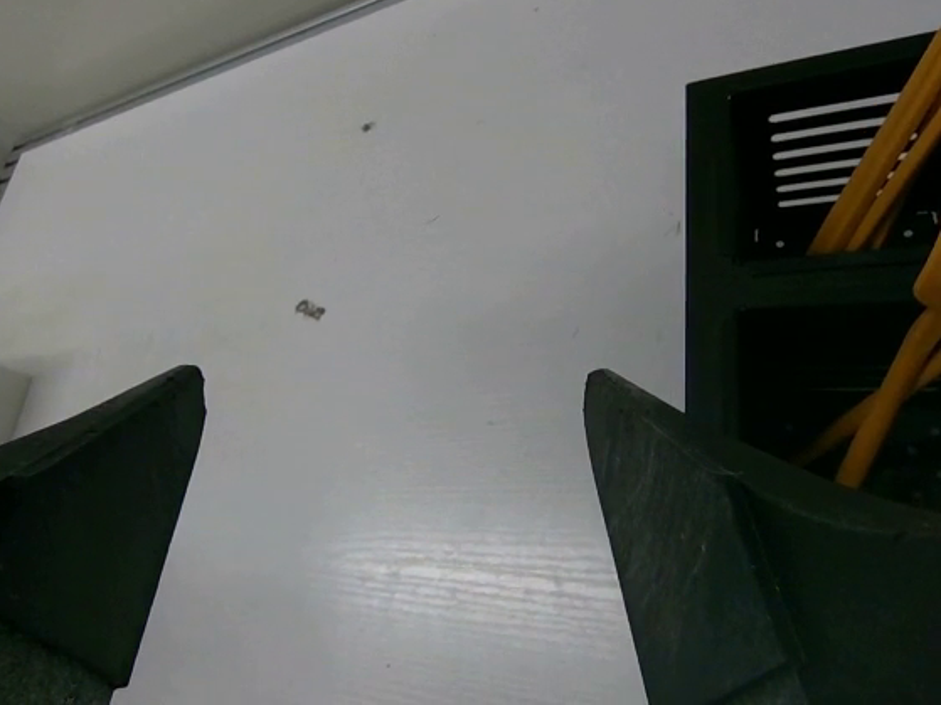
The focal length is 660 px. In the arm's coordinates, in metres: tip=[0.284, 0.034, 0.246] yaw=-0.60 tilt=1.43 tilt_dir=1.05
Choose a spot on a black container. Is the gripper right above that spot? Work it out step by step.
Black container: pixel (793, 333)
Going straight down, the gripper lands at: (630, 548)
Offset right in the picture ≈ 0.088 m
Offset up in the picture ≈ 0.045 m
Picture right, in the arm's axes = (cos(yaw), sin(yaw)) = (cos(-0.60), sin(-0.60)) = (0.825, -0.565)
Picture up, in the arm's axes = (-sin(yaw), cos(yaw)) = (0.565, 0.825)
Move = offset right * picture right + offset up * picture up = 0.088 * (0.825, -0.565) + 0.045 * (0.565, 0.825) = (0.098, -0.013) m
Goal = tip + move = (0.284, 0.034) + (0.098, -0.013) = (0.382, 0.021) m
Length of the move = sqrt(0.098^2 + (-0.013)^2) = 0.099 m
Lined up (within 0.02 m)? 0.099 >= 0.02, so no
